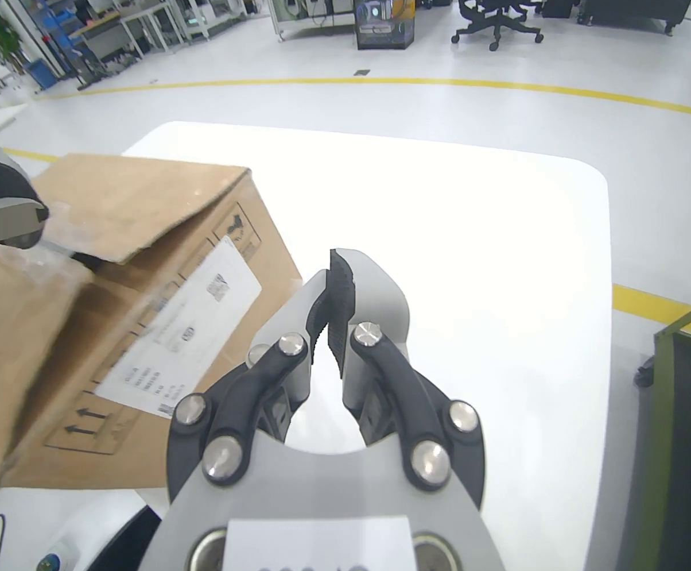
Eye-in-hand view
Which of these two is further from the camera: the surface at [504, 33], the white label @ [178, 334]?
surface at [504, 33]

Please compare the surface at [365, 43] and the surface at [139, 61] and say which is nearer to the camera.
surface at [365, 43]

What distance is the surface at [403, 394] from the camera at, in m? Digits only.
0.07

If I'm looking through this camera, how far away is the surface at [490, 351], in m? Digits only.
0.27

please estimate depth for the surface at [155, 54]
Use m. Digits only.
3.74

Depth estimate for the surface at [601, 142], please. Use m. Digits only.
1.27

